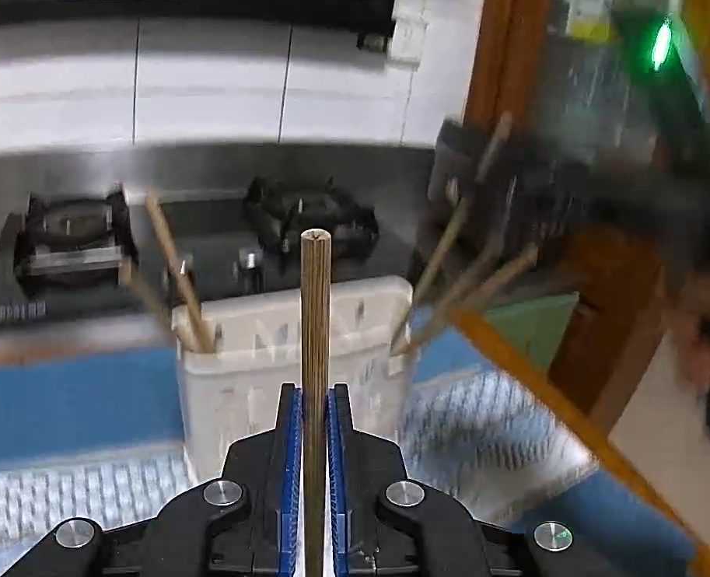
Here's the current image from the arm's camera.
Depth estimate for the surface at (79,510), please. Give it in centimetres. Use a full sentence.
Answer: The surface at (79,510) sits 30.3 cm from the camera.
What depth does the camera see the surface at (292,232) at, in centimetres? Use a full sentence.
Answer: The z-distance from the camera to the surface at (292,232) is 83.1 cm.
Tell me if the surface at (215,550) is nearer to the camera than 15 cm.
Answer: yes
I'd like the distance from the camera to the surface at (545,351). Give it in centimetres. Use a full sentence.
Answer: The estimated depth of the surface at (545,351) from the camera is 99.3 cm.
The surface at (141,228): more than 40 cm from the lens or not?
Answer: yes
